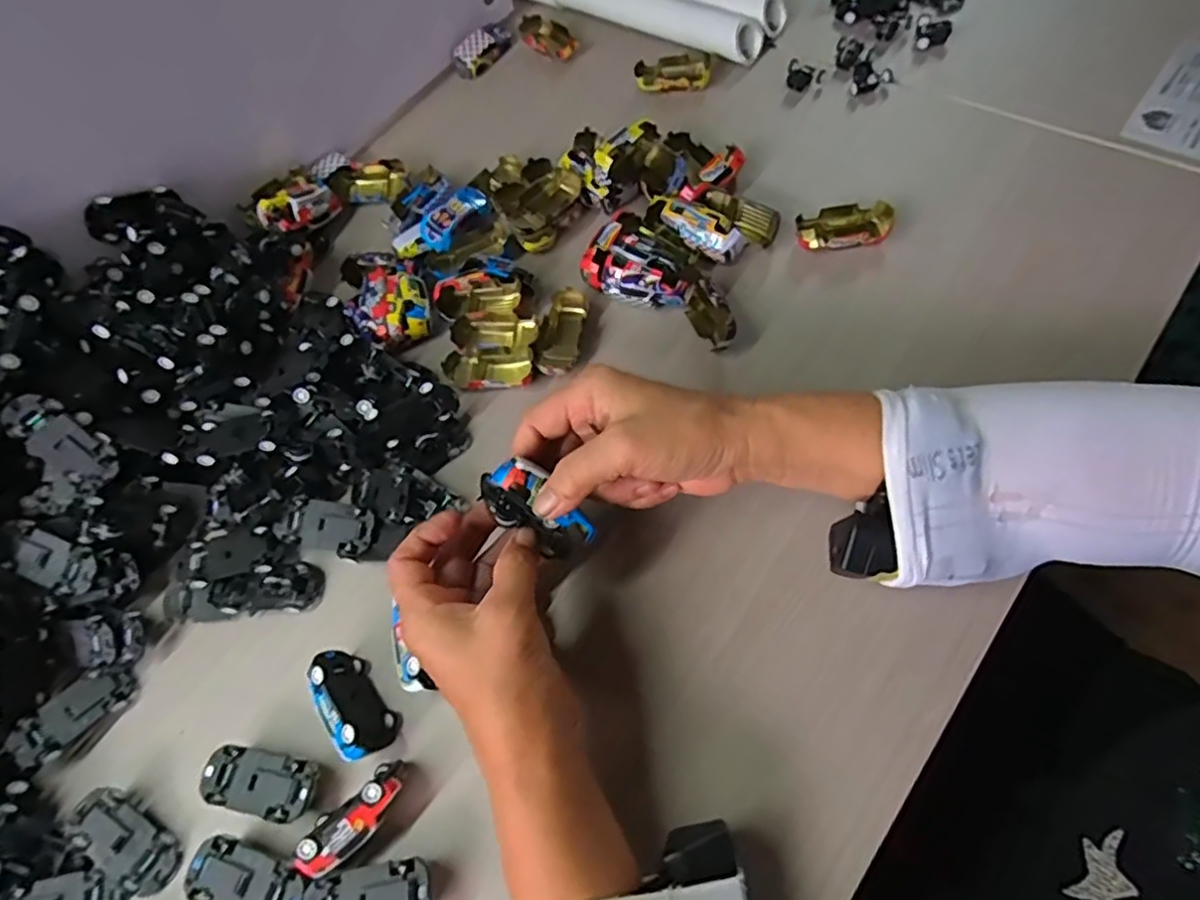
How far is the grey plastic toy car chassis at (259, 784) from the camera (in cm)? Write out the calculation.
Edge pixels: (202, 768), (314, 798)
Physical size ≈ 6.2 cm
Apparent size = √((314 - 202)² + (798 - 768)²) = 116 px
Focal length ≈ 650 px
Distance from the camera = focal length × physical size / apparent size = 650 × 6.2 / 116 = 34.7 cm
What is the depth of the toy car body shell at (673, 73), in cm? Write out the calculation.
Edge pixels: (634, 75), (712, 70)
Physical size ≈ 6.7 cm
Apparent size = √((712 - 634)² + (75 - 70)²) = 78 px
Distance from the camera = focal length × physical size / apparent size = 650 × 6.7 / 78 = 55.8 cm
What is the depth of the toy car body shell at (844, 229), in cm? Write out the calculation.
Edge pixels: (796, 232), (894, 220)
Physical size ≈ 6.9 cm
Apparent size = √((894 - 796)² + (232 - 220)²) = 99 px
Distance from the camera = focal length × physical size / apparent size = 650 × 6.9 / 99 = 45.3 cm
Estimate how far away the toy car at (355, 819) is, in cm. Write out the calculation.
Edge pixels: (404, 765), (297, 872)
Physical size ≈ 7.6 cm
Apparent size = √((404 - 297)² + (872 - 765)²) = 151 px
Distance from the camera = focal length × physical size / apparent size = 650 × 7.6 / 151 = 32.7 cm
